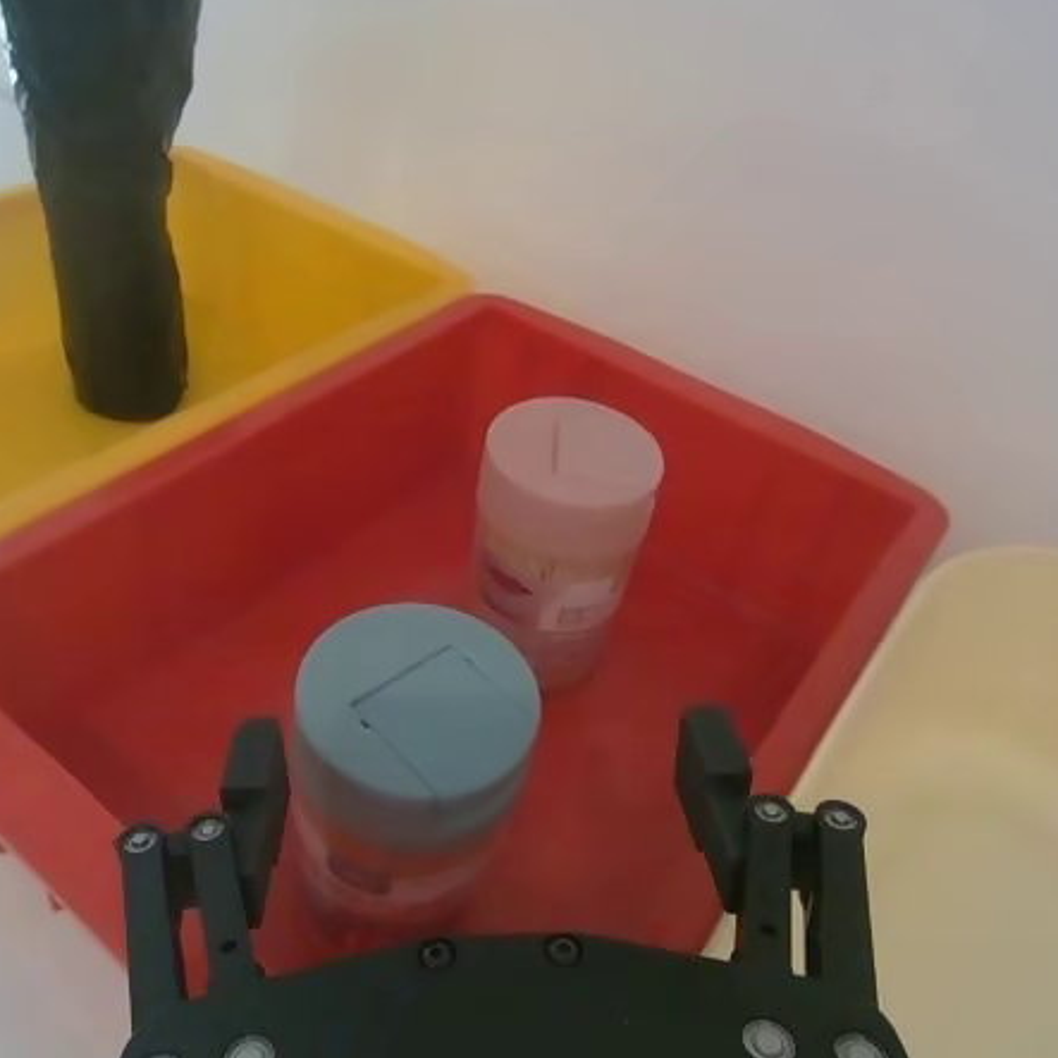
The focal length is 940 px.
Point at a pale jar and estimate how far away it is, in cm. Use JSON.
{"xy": [569, 517], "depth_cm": 24.7}
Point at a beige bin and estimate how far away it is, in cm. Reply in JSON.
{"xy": [1025, 672], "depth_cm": 27.4}
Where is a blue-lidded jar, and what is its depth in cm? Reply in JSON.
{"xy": [414, 722], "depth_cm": 18.6}
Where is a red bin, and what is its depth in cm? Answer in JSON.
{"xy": [161, 581], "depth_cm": 27.2}
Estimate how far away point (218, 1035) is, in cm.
10.4
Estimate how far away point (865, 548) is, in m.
0.300
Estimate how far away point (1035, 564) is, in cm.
26.1
